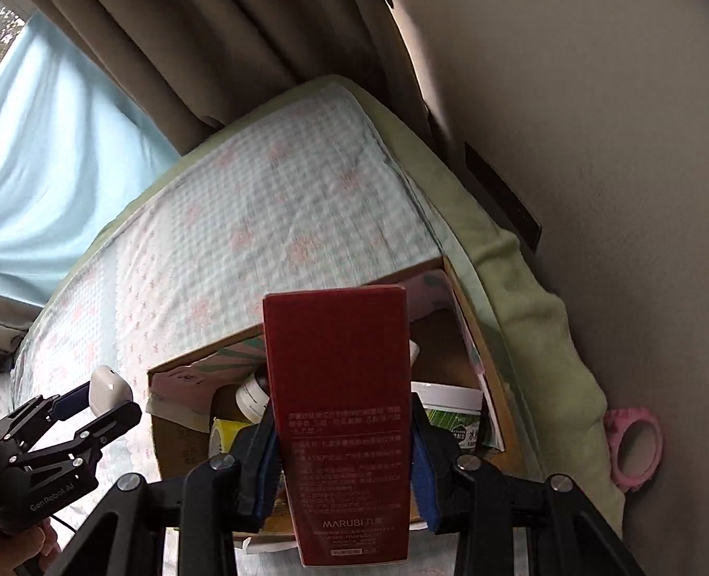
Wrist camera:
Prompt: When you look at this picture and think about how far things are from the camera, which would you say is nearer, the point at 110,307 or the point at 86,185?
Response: point at 110,307

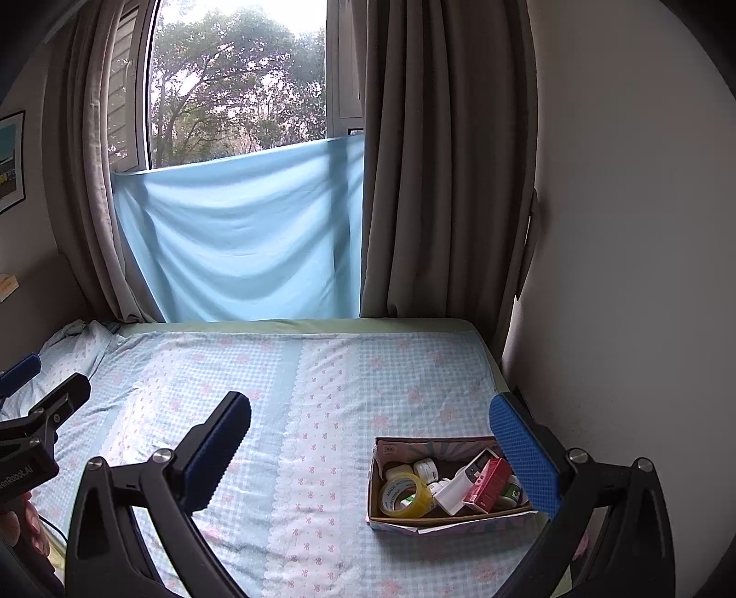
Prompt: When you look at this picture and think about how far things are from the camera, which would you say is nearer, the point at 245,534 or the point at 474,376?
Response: point at 245,534

